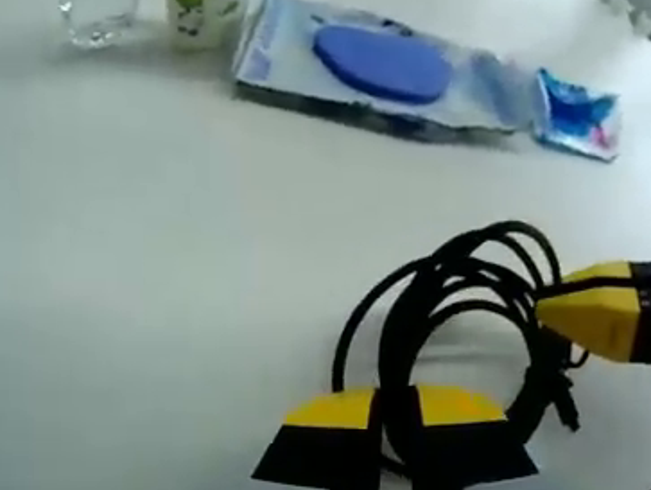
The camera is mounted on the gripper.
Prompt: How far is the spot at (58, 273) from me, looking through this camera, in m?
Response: Looks like 0.146 m.

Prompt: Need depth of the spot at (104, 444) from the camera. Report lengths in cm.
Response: I'd estimate 12.2 cm.

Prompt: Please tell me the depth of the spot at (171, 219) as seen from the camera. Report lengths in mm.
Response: It's about 173 mm away.

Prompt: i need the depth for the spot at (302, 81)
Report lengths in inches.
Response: That's 8.8 in.

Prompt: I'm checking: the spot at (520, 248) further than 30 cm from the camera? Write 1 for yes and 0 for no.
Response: 0

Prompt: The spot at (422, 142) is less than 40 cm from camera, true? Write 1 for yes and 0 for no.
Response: 1

